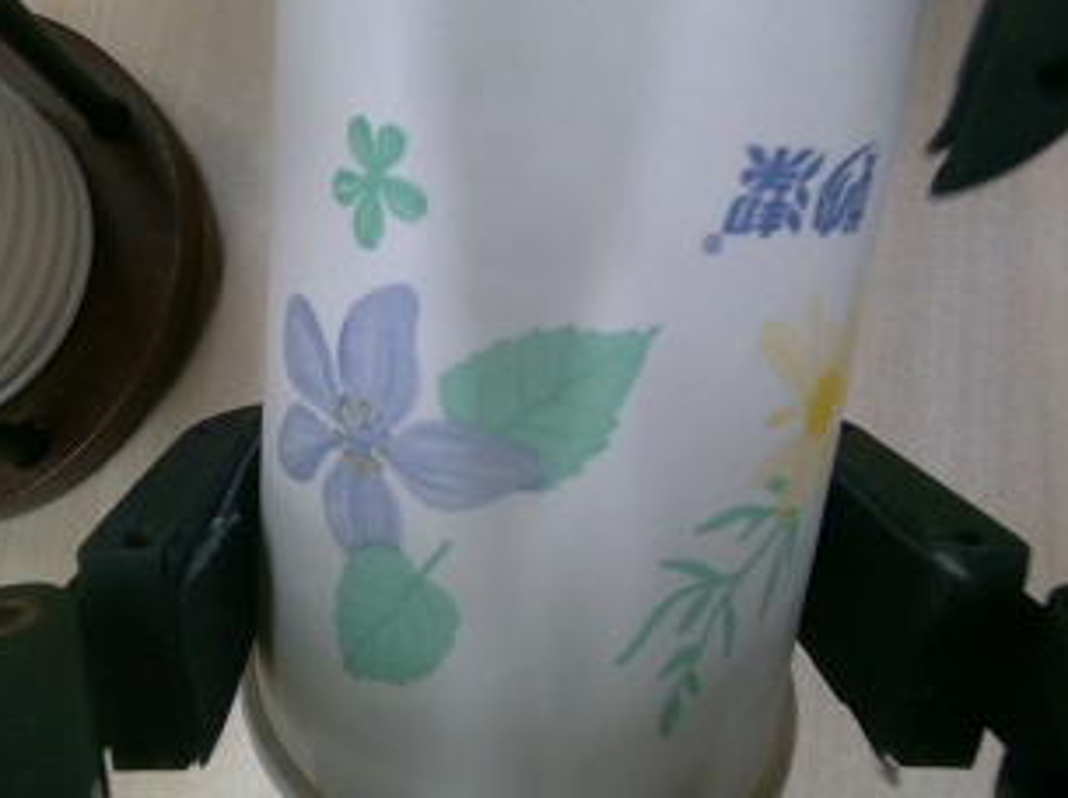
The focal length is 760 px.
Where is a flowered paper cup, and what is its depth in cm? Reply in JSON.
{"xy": [583, 162], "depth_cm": 4.5}
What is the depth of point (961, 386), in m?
0.14
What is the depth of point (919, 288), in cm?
14.1
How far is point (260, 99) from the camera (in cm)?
16.0
